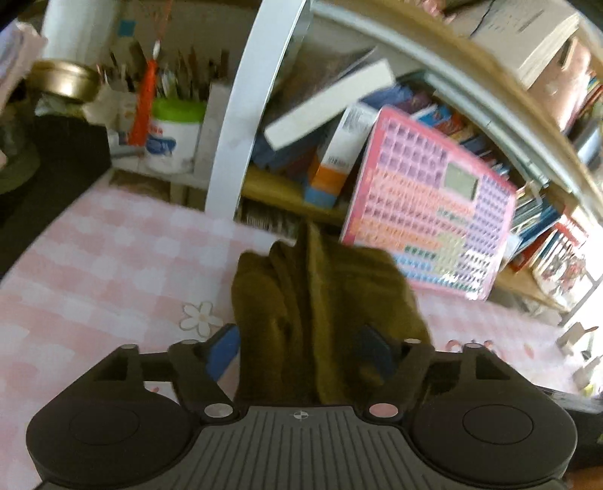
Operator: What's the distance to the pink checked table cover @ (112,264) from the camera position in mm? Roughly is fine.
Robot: Approx. 228 millimeters.
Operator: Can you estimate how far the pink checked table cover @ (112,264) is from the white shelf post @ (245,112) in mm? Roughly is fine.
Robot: Approx. 204 millimeters.
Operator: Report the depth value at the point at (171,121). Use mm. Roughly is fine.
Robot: Approx. 317 millimeters.
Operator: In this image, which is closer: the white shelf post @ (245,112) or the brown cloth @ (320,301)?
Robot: The brown cloth.
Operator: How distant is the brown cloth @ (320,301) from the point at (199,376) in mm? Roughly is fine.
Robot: Approx. 136 millimeters.
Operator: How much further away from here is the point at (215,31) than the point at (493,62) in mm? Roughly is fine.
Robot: Approx. 171 millimeters.
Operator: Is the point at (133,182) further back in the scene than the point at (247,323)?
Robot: Yes.
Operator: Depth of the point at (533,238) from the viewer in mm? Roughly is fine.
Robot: Approx. 462 millimeters.
